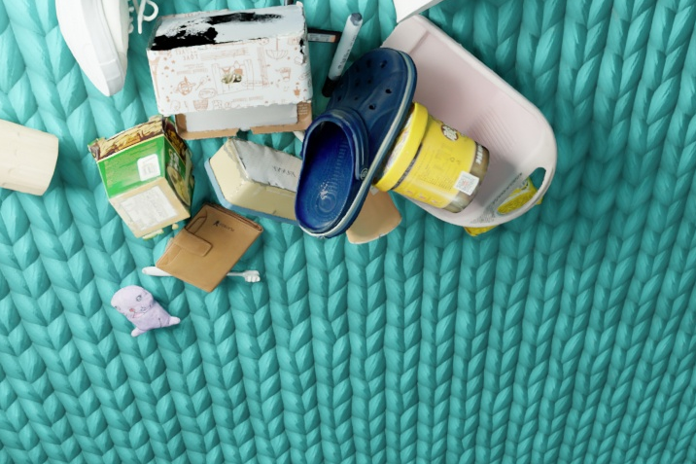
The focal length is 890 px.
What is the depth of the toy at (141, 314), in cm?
135.7
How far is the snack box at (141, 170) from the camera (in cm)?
115.0
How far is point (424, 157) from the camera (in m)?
1.065
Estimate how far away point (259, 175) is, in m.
1.145
